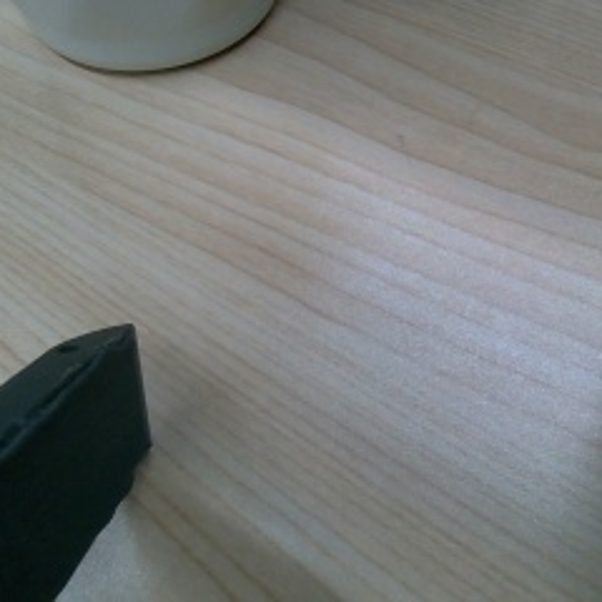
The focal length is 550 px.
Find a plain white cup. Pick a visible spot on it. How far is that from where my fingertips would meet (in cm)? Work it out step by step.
Where the fingertips would meet: at (403, 332), depth ≈ 11.2 cm
Plain white cup: at (111, 33), depth ≈ 12.5 cm
Ahead = object depth − fingertip depth = 12.5 − 11.2 = 1.3 cm
Right of the fingertips ≈ -6.6 cm
Down from the fingertips ≈ -6.8 cm
Total distance = √(ahead² + right² + down²) = √(1.3² + (-6.6)² + (-6.8)²) = 9.6 cm
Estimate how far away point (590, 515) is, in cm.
9.1
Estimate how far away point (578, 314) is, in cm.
10.7
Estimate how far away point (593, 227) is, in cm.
11.7
